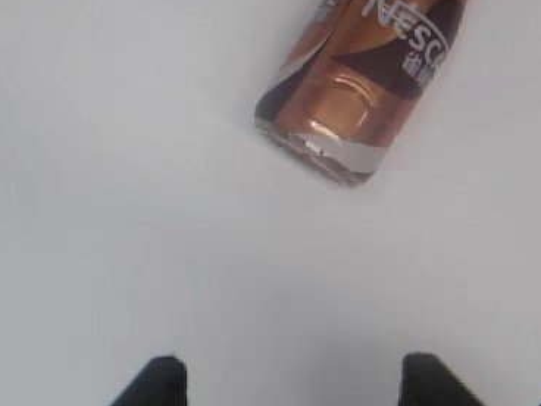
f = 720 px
- Guess how far the spot at column 77, row 278 is from the lens. Report lengths in inches. Answer in JSON.
- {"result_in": 13.6}
- What is the distance between the camera and the spot at column 141, row 250? Report lengths in inches. Answer in JSON.
- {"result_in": 13.6}
- Give me the range from the camera to the spot at column 443, row 249. Report lengths in inches. Answer in JSON.
- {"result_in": 13.6}
- What's the range from the camera to the spot at column 490, row 86? Report lengths in inches. Answer in JSON.
- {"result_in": 13.5}
- how far away is the spot at column 299, row 280 from the camera in this shot
Report lengths in inches. Answer in JSON.
- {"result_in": 13.7}
- Checking: how far is the spot at column 443, row 249 from the spot at column 77, row 278? Report lengths in inches. Answer in JSON.
- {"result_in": 6.9}
